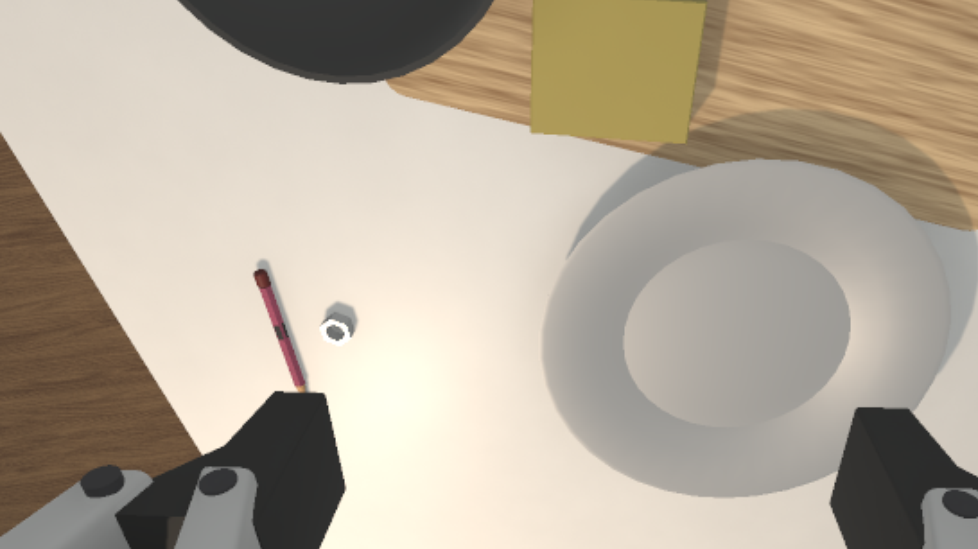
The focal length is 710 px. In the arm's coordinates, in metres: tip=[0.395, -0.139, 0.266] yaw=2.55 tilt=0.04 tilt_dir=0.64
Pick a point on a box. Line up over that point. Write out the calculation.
Box: pixel (614, 61)
Going straight down, the gripper lands at: (602, 86)
Error right in the picture ≈ 0.005 m
Error up in the picture ≈ 0.011 m
Picture right, in the arm's axes = (cos(yaw), sin(yaw)) = (cos(2.55), sin(2.55)) = (-0.830, 0.558)
Picture up, in the arm's axes = (-sin(yaw), cos(yaw)) = (-0.558, -0.830)
Move = error right × picture right + error up × picture up = 0.005 × (-0.830, 0.558) + 0.011 × (-0.558, -0.830) = (-0.010, -0.006) m
Target = tip + move = (0.395, -0.139) + (-0.010, -0.006) = (0.385, -0.145) m
Distance to move = √((-0.010)² + (-0.006)²) = 0.012 m
Lined up already (within 0.02 m)? 0.012 < 0.02, so yes
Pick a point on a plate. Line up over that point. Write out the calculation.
Plate: pixel (742, 325)
Going straight down, the gripper lands at: (602, 86)
Error right in the picture ≈ 0.081 m
Error up in the picture ≈ -0.132 m
Picture right, in the arm's axes = (cos(yaw), sin(yaw)) = (cos(2.55), sin(2.55)) = (-0.830, 0.558)
Picture up, in the arm's axes = (-sin(yaw), cos(yaw)) = (-0.558, -0.830)
Move = error right × picture right + error up × picture up = 0.081 × (-0.830, 0.558) + (-0.132) × (-0.558, -0.830) = (0.006, 0.155) m
Target = tip + move = (0.395, -0.139) + (0.006, 0.155) = (0.401, 0.016) m
Distance to move = √(0.006² + 0.155²) = 0.155 m
Lined up already (within 0.02 m)? 0.155 ≥ 0.02, so no
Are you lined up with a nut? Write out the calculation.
Nut: pixel (332, 332)
Going straight down, the gripper lands at: (602, 86)
Error right in the picture ≈ -0.155 m
Error up in the picture ≈ -0.146 m
Picture right, in the arm's axes = (cos(yaw), sin(yaw)) = (cos(2.55), sin(2.55)) = (-0.830, 0.558)
Picture up, in the arm's axes = (-sin(yaw), cos(yaw)) = (-0.558, -0.830)
Move = error right × picture right + error up × picture up = -0.155 × (-0.830, 0.558) + (-0.146) × (-0.558, -0.830) = (0.210, 0.035) m
Target = tip + move = (0.395, -0.139) + (0.210, 0.035) = (0.605, -0.104) m
Distance to move = √(0.210² + 0.035²) = 0.213 m
Lined up (within 0.02 m)? 0.213 ≥ 0.02, so no
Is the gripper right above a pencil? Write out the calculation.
Pencil: pixel (279, 327)
Going straight down, the gripper lands at: (602, 86)
Error right in the picture ≈ -0.184 m
Error up in the picture ≈ -0.140 m
Picture right, in the arm's axes = (cos(yaw), sin(yaw)) = (cos(2.55), sin(2.55)) = (-0.830, 0.558)
Picture up, in the arm's axes = (-sin(yaw), cos(yaw)) = (-0.558, -0.830)
Move = error right × picture right + error up × picture up = -0.184 × (-0.830, 0.558) + (-0.140) × (-0.558, -0.830) = (0.231, 0.014) m
Target = tip + move = (0.395, -0.139) + (0.231, 0.014) = (0.626, -0.125) m
Distance to move = √(0.231² + 0.014²) = 0.231 m
Lined up (within 0.02 m)? 0.231 ≥ 0.02, so no
